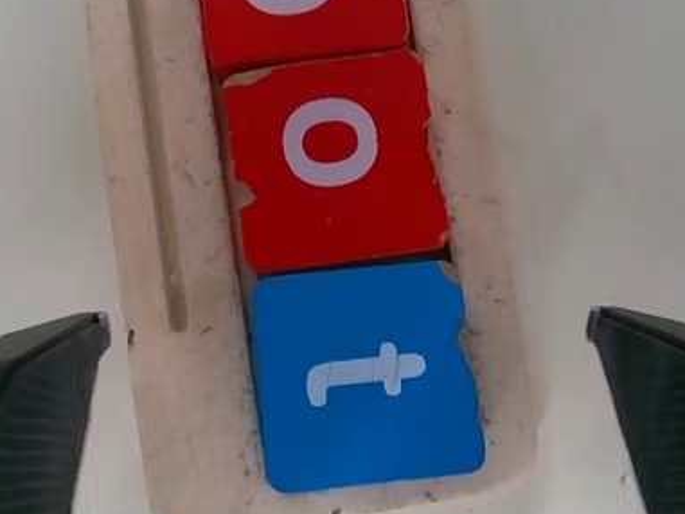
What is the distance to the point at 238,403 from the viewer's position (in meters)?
0.107

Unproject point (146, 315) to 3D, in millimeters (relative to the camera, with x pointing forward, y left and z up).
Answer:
(110, 31, -9)

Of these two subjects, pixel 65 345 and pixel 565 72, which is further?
pixel 565 72

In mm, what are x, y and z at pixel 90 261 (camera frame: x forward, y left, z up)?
(123, 44, -1)

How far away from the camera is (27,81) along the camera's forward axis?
5.08 inches

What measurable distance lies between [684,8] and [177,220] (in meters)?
0.096

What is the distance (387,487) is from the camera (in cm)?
10.6

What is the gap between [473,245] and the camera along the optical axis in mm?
113

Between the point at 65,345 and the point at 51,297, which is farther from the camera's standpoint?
the point at 51,297

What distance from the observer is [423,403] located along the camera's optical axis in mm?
103

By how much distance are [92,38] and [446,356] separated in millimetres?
77

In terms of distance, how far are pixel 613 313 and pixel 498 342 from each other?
20 mm

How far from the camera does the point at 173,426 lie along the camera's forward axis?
107 millimetres

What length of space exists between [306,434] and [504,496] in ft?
0.117

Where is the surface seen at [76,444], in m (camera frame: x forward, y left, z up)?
(0.088, 0.034, -0.024)

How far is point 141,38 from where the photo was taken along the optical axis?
116 mm

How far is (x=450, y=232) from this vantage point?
112mm

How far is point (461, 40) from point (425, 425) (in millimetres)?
62

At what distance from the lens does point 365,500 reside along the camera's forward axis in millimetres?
106

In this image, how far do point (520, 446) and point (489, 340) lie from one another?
0.017 metres
